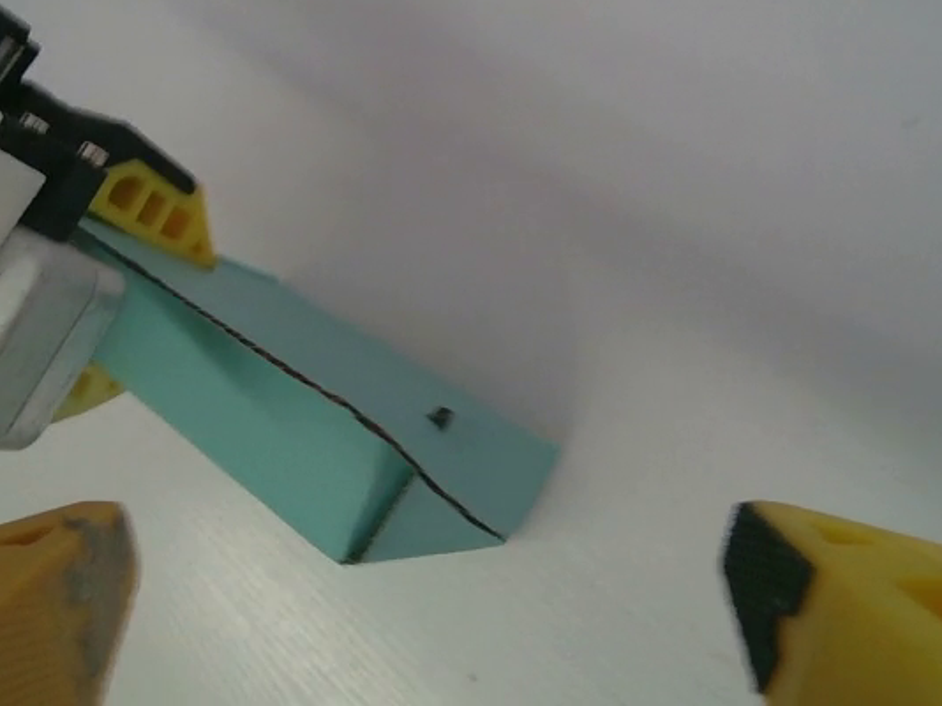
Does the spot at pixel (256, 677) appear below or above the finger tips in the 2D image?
Below
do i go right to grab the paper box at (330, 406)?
Nope
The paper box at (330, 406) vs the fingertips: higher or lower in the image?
Higher
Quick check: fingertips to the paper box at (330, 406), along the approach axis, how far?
0.055 m
